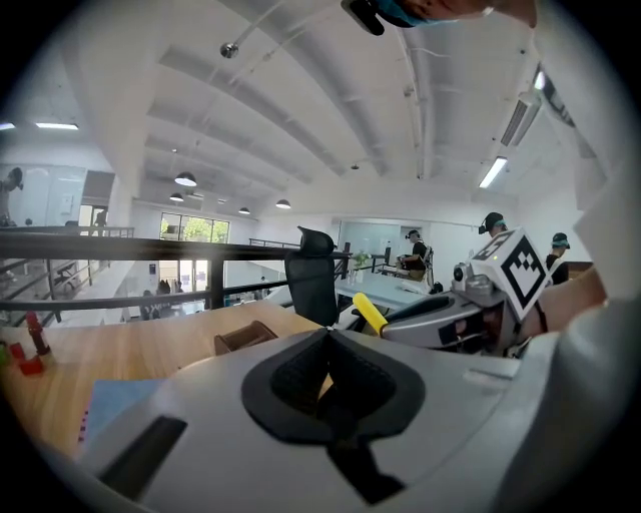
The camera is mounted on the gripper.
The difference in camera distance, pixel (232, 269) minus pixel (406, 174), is 226 cm.
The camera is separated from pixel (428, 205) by 363 cm.
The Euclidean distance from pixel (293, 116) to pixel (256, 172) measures 298 cm.
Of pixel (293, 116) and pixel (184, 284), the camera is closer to pixel (293, 116).
